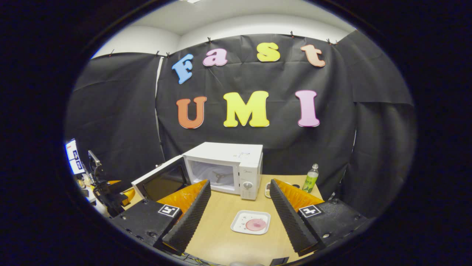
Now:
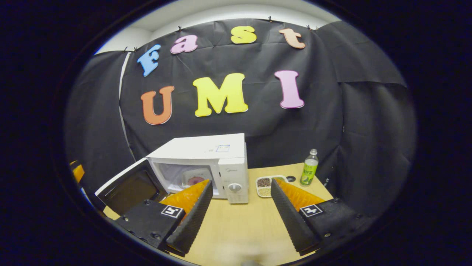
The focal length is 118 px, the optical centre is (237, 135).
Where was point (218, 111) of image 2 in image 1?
[243, 124]
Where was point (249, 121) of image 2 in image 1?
[269, 135]
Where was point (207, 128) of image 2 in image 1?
[233, 137]
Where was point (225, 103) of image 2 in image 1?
[249, 118]
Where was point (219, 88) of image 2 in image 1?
[245, 103]
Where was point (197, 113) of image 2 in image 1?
[225, 124]
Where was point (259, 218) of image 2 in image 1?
[261, 213]
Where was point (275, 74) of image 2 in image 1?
[295, 93]
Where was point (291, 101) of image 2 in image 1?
[308, 120]
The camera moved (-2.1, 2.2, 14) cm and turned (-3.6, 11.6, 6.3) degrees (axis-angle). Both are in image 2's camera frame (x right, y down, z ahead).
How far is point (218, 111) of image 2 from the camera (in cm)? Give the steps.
In image 1: (243, 124)
Lens distortion: small
Without the rotation = (243, 124) rotated by (3.6, -11.6, -6.3) degrees = (217, 117)
Disparity in y = 117 - 111 = 6 px, too small to triangulate
Depth ≈ 75.3 cm
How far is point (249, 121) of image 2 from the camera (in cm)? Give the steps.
In image 1: (269, 135)
Lens distortion: small
Without the rotation = (269, 135) rotated by (3.6, -11.6, -6.3) degrees = (244, 126)
Disparity in x = 244 - 249 = -5 px, too small to triangulate
Depth ≈ 75.6 cm
